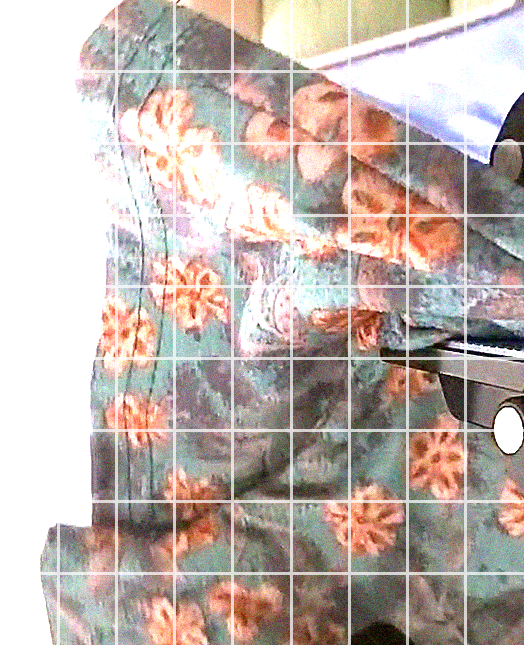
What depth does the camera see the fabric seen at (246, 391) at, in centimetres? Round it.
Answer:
Roughly 13 cm.
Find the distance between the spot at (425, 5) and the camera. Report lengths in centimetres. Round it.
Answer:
The camera is 104 cm from the spot at (425, 5).
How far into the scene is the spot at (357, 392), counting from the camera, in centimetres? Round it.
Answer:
Its depth is about 13 cm.
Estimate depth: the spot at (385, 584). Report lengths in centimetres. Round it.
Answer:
Approximately 13 cm.
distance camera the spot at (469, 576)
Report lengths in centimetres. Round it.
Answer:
Maybe 12 cm.
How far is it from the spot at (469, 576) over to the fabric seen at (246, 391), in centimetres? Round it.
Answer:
They're about 7 cm apart.
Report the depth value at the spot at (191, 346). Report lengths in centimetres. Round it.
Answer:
14 cm, roughly.
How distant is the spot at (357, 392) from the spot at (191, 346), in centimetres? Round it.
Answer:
Around 4 cm.
